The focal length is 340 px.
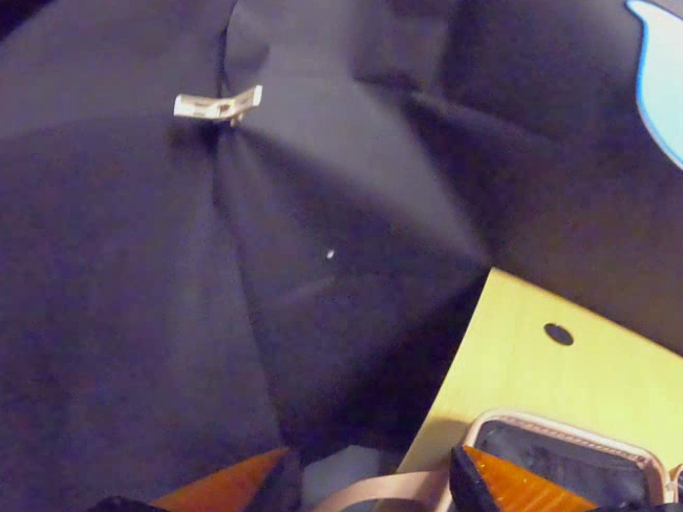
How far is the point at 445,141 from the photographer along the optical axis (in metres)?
0.464

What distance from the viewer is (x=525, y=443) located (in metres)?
0.190

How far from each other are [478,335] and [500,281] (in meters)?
0.182

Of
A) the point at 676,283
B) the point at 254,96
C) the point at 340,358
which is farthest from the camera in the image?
the point at 340,358

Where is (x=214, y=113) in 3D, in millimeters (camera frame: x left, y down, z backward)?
(134, -170, -306)

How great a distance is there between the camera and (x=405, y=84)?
423mm

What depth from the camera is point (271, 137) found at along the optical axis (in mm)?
393

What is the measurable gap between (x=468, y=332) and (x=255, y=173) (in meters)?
0.356

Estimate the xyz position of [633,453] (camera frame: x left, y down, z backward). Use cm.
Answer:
(-25.2, 18.8, -16.1)

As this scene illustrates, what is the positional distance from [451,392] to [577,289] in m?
0.360

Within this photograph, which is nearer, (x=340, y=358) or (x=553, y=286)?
(x=553, y=286)

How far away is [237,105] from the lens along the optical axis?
0.307 m

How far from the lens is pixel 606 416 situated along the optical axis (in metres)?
0.281

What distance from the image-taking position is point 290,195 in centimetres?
44.5

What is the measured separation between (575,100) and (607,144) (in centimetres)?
8.1

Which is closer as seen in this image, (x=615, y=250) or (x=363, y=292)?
(x=615, y=250)

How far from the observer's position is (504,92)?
0.368 meters

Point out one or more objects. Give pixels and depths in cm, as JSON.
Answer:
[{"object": "yellow wooden table", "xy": [612, 379], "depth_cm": 34.4}, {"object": "pale clip", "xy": [217, 106], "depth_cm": 30.7}, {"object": "suitcase", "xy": [581, 440], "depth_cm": 18.3}]
